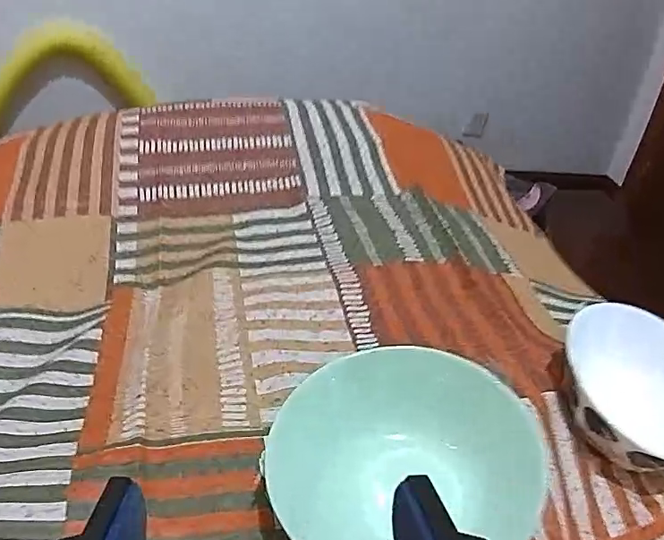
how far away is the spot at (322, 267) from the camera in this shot 47.5cm
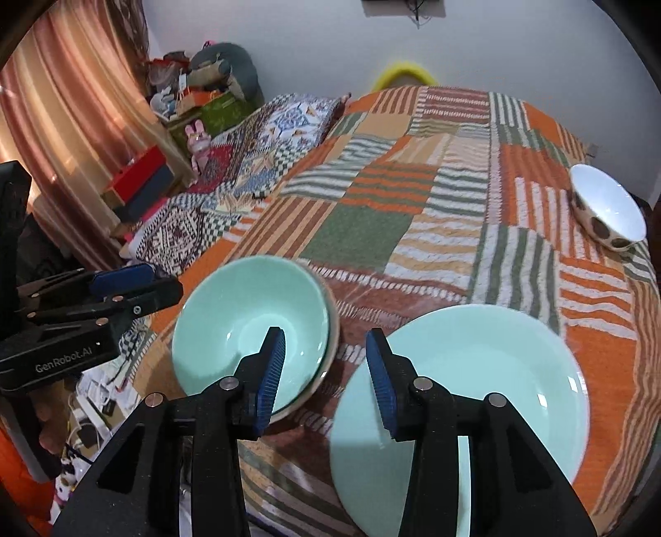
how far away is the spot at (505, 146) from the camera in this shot 34.1cm
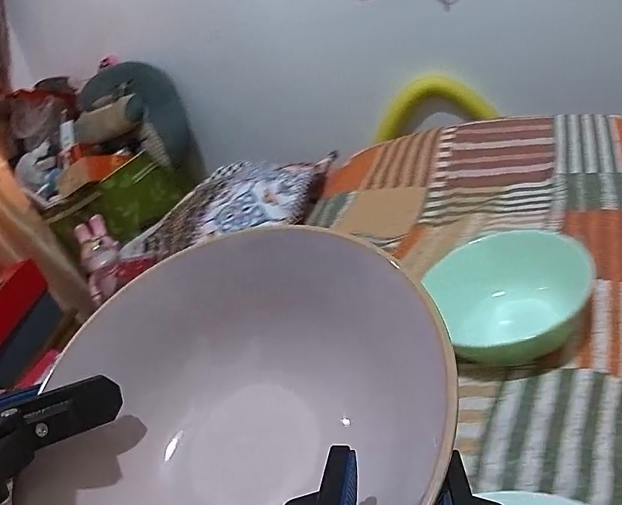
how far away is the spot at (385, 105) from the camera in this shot 148.0cm
